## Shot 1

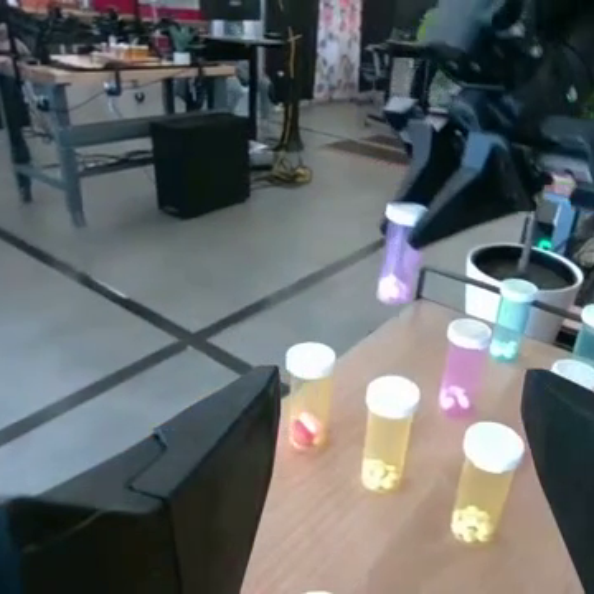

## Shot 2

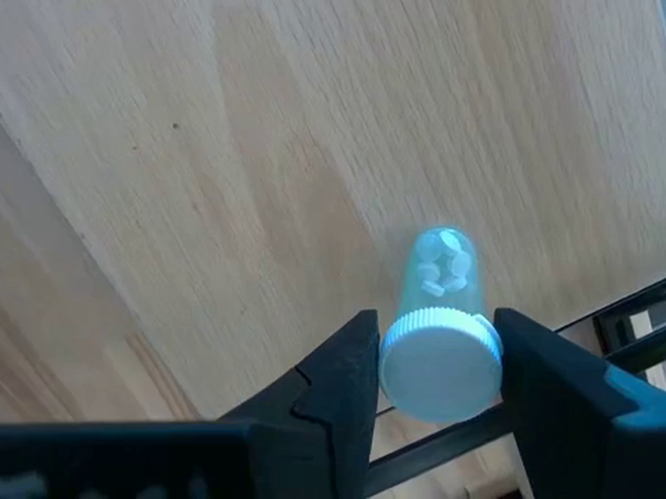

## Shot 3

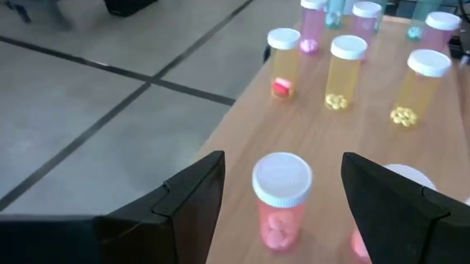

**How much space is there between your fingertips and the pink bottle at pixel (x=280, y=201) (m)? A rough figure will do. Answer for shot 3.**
roughly 0.02 metres

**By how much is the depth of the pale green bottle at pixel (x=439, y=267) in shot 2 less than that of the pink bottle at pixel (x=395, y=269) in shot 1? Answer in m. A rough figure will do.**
0.22 metres

